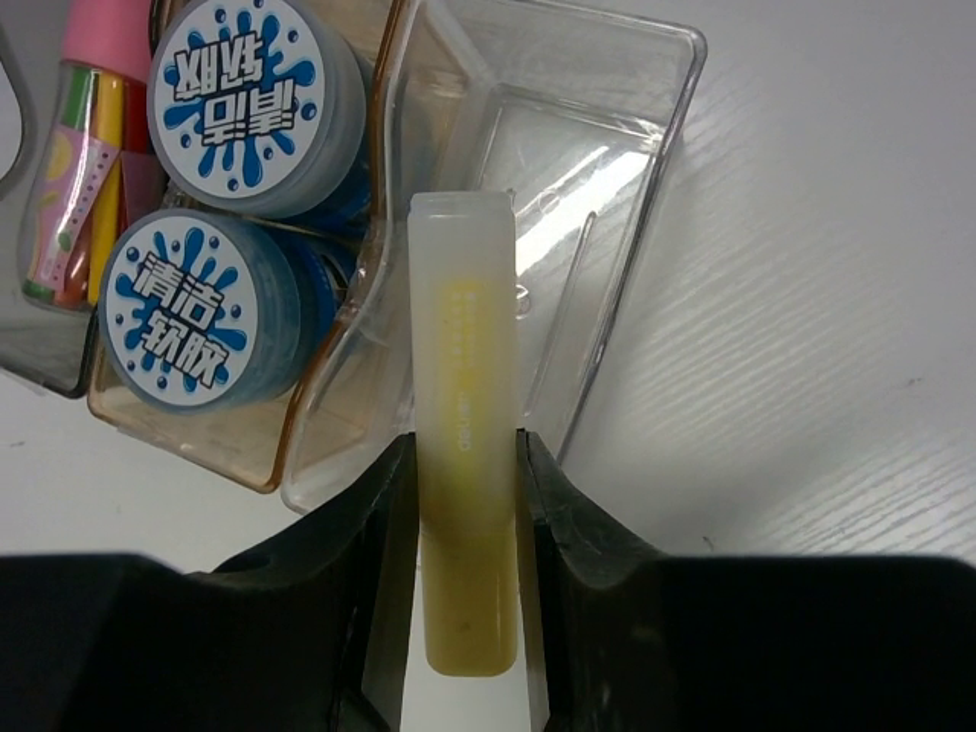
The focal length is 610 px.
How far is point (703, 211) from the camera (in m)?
0.206
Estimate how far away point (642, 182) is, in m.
0.211
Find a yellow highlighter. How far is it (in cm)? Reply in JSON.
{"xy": [462, 232], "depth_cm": 12.8}
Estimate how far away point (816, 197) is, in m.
0.197
